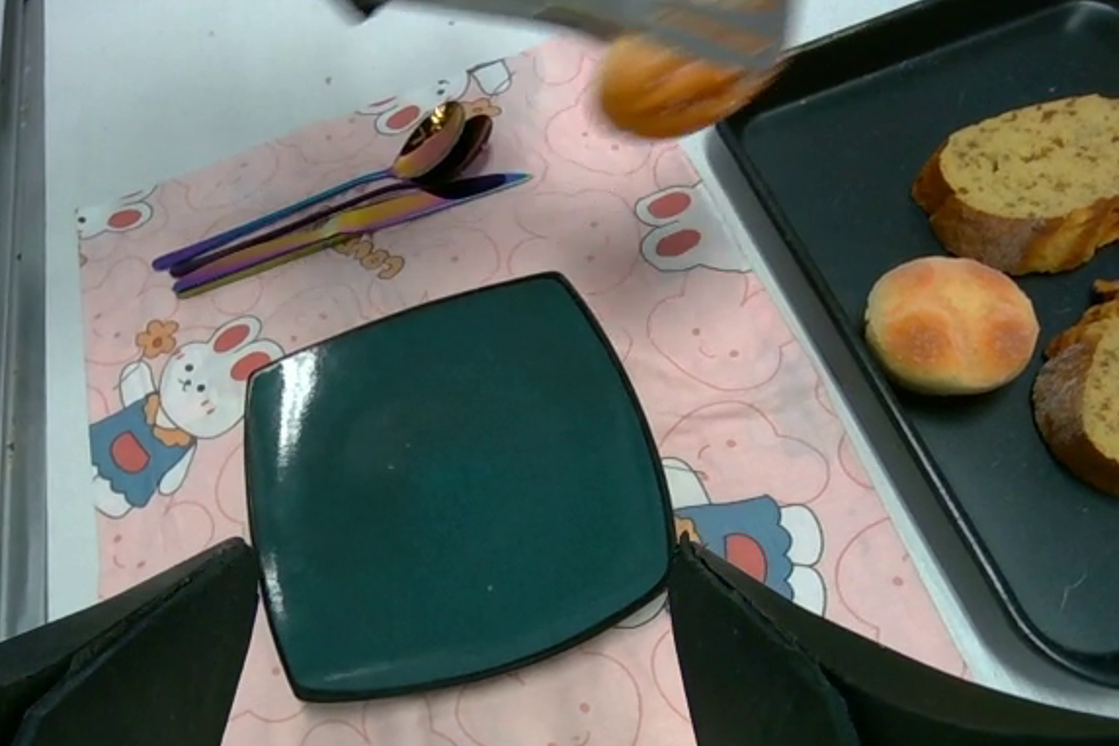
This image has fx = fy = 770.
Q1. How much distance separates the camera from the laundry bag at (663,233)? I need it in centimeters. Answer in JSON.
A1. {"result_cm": null}

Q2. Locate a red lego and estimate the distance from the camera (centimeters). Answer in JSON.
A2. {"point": null, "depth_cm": null}

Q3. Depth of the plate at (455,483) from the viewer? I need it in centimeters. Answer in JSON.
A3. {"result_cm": 34.9}

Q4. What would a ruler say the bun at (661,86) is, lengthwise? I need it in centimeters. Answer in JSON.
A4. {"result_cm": 5.1}

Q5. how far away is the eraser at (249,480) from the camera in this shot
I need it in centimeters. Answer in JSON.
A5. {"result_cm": null}

